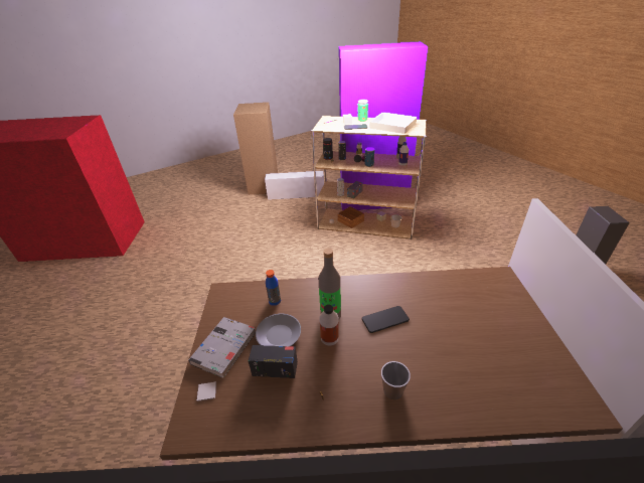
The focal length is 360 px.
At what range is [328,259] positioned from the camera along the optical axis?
1144mm

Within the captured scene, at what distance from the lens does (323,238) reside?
110.47 inches

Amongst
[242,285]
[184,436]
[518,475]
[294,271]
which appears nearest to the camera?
[518,475]

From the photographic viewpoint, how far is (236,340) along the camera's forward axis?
3.988 ft

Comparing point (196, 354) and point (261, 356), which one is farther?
point (196, 354)

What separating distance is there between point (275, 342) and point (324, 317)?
21.1 centimetres

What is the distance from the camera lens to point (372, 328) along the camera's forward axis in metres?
1.254

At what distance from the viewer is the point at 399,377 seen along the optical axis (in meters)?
1.072

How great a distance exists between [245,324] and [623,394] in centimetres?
112.6

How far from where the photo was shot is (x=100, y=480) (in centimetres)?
42.0

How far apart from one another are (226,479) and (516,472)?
0.344 meters

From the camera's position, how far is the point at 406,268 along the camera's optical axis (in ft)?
8.181

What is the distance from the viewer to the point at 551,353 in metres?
1.154

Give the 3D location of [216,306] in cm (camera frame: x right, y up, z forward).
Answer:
(-40.5, -25.0, 138.2)

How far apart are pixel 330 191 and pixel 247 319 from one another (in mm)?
1692

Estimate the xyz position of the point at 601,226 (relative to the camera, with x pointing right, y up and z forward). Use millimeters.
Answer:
(1626, 85, 2089)

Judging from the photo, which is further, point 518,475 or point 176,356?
point 176,356
